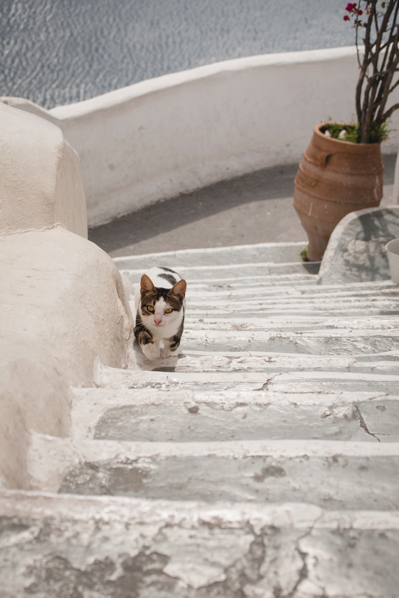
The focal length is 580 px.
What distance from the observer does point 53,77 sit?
741 cm

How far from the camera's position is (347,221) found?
13.9ft

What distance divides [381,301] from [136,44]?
21.7 ft

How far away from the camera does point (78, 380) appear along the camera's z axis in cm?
166

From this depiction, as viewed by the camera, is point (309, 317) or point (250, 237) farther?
point (250, 237)

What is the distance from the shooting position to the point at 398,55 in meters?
4.22

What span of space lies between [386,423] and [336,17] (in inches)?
385

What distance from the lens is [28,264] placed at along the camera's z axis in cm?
204

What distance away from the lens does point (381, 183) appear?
4535mm

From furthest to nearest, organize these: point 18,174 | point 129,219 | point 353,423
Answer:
1. point 129,219
2. point 18,174
3. point 353,423

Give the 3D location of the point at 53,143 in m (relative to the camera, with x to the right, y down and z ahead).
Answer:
(-0.63, -0.67, 2.50)

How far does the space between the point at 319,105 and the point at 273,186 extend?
3.89ft

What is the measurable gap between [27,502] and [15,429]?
24 cm

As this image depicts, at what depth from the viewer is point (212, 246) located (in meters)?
5.46

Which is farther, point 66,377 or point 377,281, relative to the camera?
point 377,281

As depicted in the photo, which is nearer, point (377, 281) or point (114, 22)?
point (377, 281)

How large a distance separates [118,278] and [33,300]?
708 mm

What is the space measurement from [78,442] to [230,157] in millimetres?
5767

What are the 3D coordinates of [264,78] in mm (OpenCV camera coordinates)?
(718, -2452, 6473)

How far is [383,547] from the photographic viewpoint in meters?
1.00

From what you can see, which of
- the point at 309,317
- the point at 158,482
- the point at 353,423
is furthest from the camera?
the point at 309,317

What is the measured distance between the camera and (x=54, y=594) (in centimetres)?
92

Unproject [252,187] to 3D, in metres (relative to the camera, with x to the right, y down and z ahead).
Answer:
(0.59, -1.25, 6.49)
